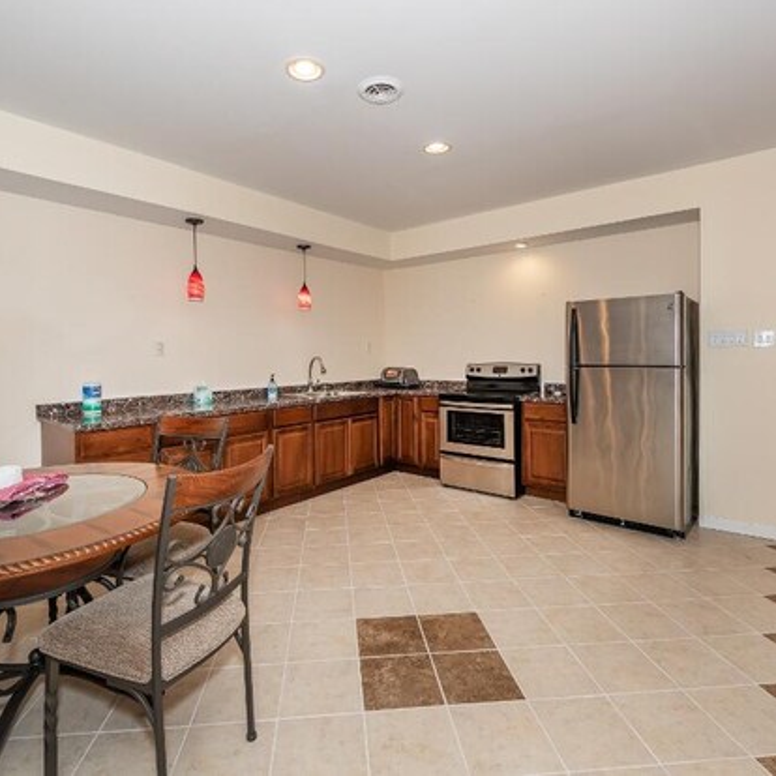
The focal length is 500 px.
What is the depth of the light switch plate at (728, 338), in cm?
348.0
